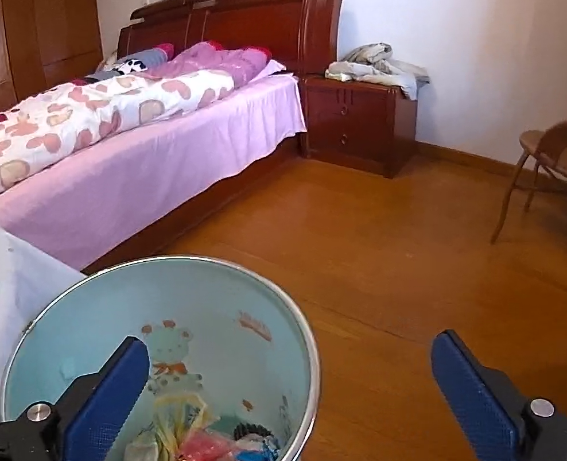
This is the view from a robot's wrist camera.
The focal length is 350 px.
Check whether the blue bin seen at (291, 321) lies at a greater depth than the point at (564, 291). nope
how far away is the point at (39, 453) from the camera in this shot Looks like 4.8 cm.
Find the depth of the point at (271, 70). Roughly 175.4 cm from the viewpoint.
